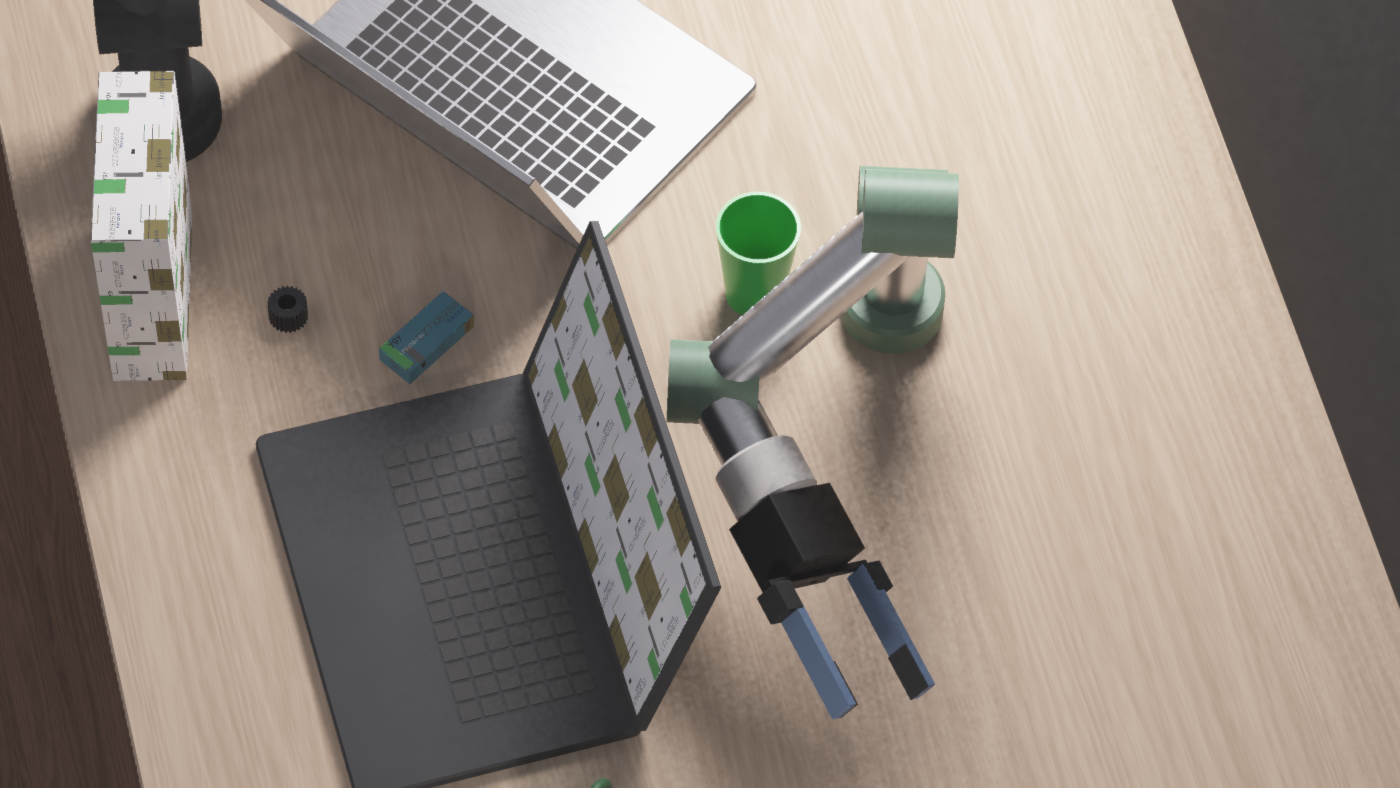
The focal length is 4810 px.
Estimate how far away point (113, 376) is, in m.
4.048
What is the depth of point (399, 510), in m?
3.980
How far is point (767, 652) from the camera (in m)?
3.932
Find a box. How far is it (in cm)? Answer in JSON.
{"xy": [142, 225], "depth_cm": 388.0}
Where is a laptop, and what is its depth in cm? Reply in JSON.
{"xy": [497, 554], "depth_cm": 396.0}
